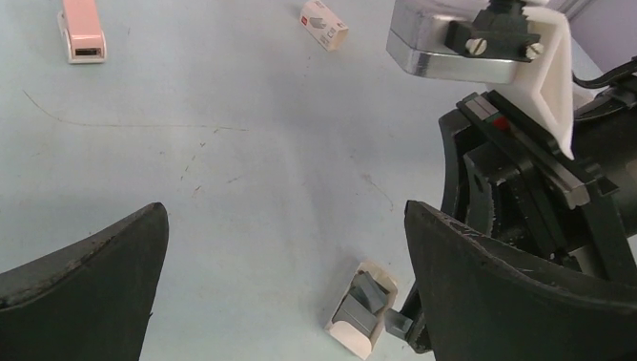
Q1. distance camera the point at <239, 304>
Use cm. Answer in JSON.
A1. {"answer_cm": 25.9}

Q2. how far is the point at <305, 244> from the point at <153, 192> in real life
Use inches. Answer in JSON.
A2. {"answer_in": 4.5}

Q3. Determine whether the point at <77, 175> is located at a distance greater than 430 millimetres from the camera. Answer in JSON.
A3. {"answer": false}

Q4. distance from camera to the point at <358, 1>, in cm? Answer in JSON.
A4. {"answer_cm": 54.6}

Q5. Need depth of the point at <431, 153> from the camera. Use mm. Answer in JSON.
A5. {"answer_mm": 427}

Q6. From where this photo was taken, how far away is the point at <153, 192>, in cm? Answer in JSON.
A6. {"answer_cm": 27.5}

